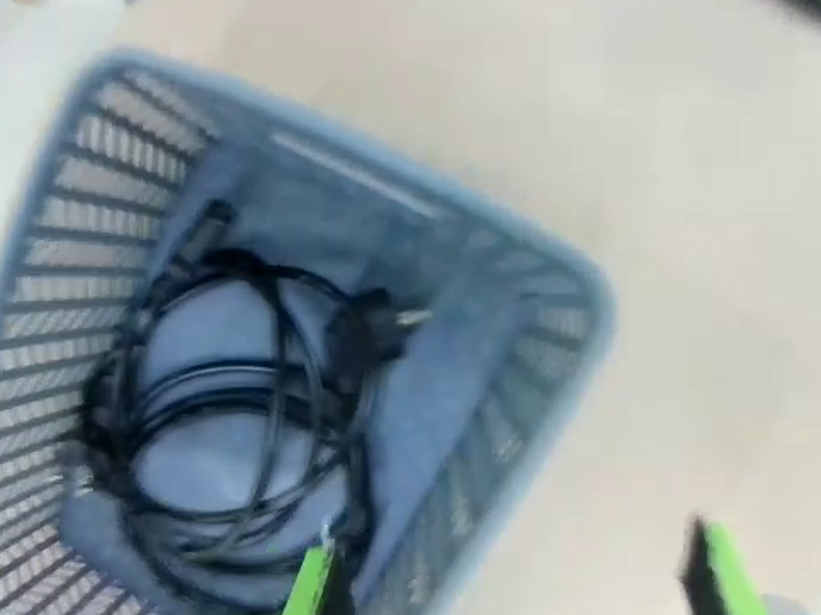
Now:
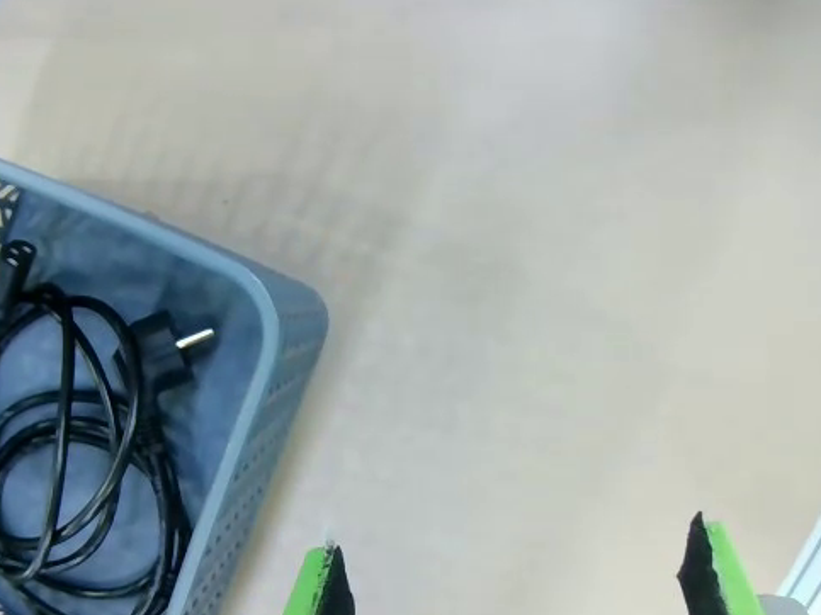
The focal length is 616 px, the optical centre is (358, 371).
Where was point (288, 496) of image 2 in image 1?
hidden
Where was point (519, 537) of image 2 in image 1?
[673, 524]
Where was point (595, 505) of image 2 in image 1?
[737, 498]
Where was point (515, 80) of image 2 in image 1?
[705, 117]
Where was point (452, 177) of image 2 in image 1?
[651, 196]
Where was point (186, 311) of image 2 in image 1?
[395, 291]
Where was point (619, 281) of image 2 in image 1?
[774, 304]
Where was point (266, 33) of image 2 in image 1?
[483, 31]
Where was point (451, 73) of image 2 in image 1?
[653, 101]
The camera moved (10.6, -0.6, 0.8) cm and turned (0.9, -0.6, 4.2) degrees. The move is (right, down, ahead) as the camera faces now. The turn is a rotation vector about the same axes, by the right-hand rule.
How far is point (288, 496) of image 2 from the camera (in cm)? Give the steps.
Same point in image 1: hidden, so can't triangulate
Depth ~ 31.6 cm
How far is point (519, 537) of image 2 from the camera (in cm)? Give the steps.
Same point in image 1: (673, 524)
Lens distortion: too large to triangulate
Depth ~ 30.0 cm
